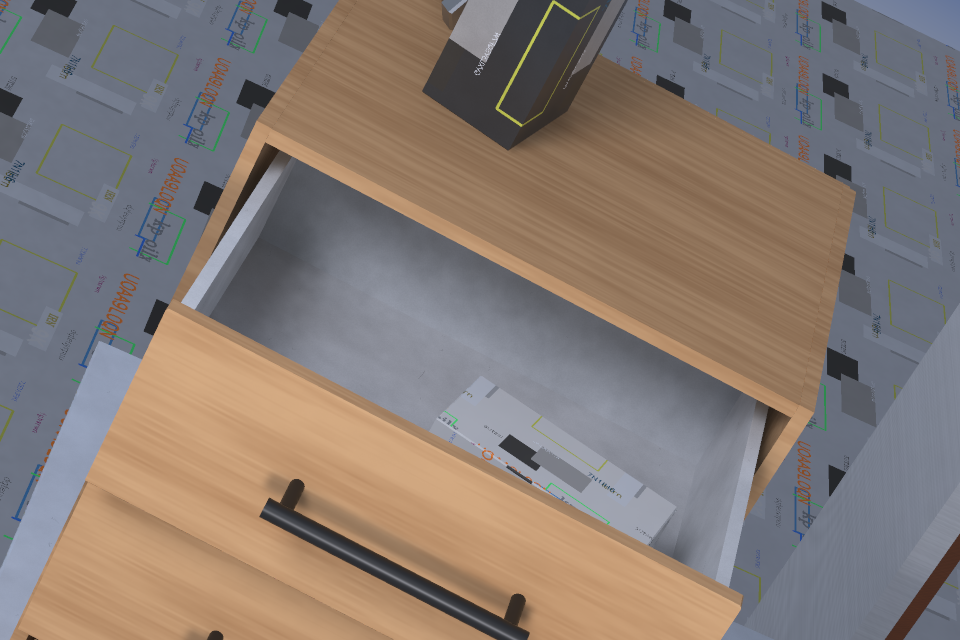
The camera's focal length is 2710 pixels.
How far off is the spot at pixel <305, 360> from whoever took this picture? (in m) The spot at pixel <305, 360> sits about 1.58 m away.
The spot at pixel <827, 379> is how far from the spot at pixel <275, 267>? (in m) The distance is about 3.21 m.
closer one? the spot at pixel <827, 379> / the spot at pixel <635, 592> I'd say the spot at pixel <635, 592>.
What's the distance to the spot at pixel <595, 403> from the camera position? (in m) About 1.67 m from the camera.
